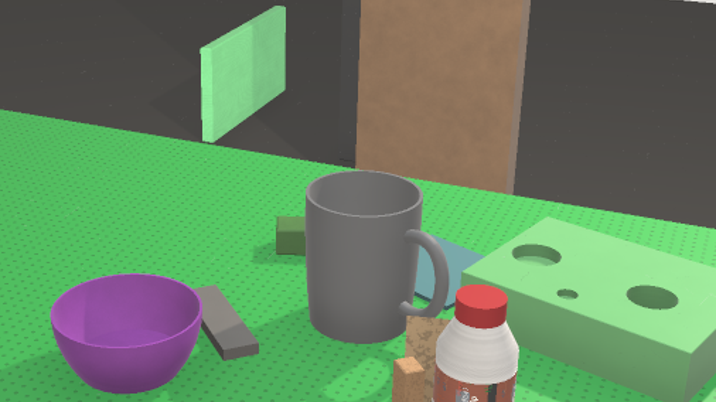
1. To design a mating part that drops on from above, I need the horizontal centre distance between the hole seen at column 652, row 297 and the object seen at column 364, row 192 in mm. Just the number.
207
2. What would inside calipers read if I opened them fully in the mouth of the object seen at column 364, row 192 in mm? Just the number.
80
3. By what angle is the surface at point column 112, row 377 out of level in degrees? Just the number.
68
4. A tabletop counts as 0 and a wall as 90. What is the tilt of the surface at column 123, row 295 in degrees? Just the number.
77
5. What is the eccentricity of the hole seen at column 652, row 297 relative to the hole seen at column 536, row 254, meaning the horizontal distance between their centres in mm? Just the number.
94
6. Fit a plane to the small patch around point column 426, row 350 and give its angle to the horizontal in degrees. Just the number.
90
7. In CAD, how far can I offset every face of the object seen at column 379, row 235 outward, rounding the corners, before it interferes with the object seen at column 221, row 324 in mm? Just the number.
50
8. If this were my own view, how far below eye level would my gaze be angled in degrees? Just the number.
24
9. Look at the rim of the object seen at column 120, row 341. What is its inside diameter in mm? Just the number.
100
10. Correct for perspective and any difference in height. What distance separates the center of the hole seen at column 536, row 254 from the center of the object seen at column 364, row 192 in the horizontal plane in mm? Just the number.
136
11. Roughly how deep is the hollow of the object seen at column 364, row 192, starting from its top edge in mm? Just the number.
97
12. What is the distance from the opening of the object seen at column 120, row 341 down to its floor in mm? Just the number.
39
